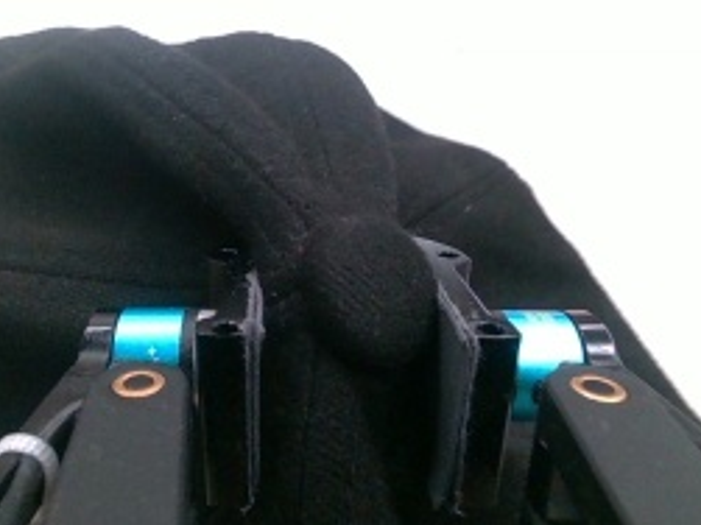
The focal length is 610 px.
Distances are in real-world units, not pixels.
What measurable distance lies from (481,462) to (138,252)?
0.080 metres

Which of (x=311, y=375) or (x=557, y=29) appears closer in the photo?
(x=311, y=375)

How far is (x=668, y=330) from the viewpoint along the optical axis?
0.791 feet

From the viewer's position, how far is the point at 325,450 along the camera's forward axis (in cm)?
8.5

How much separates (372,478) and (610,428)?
3.3 centimetres

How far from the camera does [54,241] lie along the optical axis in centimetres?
12.4

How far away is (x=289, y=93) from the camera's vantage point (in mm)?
136

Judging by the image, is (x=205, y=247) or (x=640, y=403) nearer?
(x=640, y=403)

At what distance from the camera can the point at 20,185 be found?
0.434ft

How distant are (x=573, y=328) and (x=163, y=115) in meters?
0.079

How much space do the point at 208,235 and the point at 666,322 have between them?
0.193 meters

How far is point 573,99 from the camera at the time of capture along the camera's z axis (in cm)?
35.2

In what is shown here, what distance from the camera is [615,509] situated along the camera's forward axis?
0.180ft

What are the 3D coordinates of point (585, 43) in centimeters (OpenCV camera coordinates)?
(14.7, -14.0, 40.5)

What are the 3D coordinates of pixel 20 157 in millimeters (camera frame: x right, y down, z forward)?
(-77, -25, 134)

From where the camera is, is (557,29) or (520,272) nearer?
(520,272)

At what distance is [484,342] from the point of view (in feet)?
0.259

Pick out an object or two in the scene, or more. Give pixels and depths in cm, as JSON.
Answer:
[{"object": "cap", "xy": [101, 177], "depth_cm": 12.8}]
